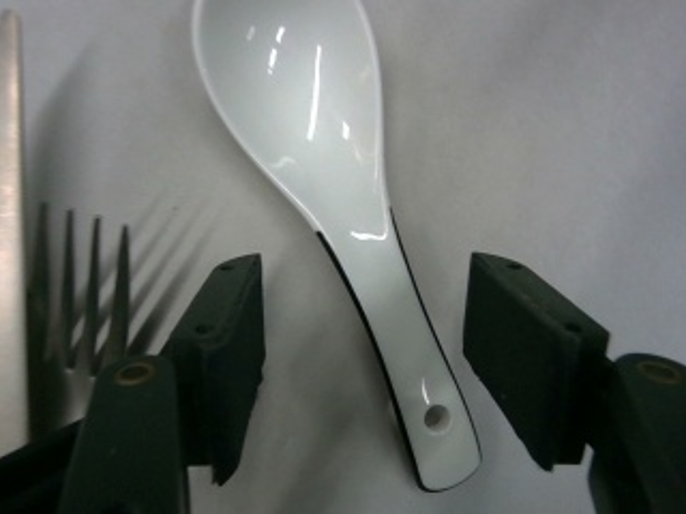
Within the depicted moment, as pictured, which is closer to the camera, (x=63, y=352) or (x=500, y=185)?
(x=63, y=352)

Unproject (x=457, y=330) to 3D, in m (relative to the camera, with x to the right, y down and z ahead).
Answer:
(0.030, 0.019, 0.122)

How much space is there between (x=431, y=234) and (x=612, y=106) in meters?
0.068

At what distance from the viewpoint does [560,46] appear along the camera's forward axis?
0.138m

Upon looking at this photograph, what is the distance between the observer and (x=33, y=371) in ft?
0.330

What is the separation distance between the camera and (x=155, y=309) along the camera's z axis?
11.3cm

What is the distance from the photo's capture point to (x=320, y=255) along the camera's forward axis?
0.120 m

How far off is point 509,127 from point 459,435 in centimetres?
8.4

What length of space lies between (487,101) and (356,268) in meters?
0.064

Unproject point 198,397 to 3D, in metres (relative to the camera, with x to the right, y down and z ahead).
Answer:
(-0.020, 0.020, 0.065)

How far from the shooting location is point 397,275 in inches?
4.40

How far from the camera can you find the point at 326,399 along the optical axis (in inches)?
4.53

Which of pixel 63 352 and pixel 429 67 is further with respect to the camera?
pixel 429 67

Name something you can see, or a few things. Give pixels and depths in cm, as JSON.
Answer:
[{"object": "white ceramic spoon", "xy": [335, 161], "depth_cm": 11.4}, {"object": "fork", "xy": [95, 290], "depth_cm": 11.1}]

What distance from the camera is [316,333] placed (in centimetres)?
11.7

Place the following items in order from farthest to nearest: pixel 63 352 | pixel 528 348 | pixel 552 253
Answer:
pixel 552 253 → pixel 63 352 → pixel 528 348

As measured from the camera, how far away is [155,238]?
0.115 metres

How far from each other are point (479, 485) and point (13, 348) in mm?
113
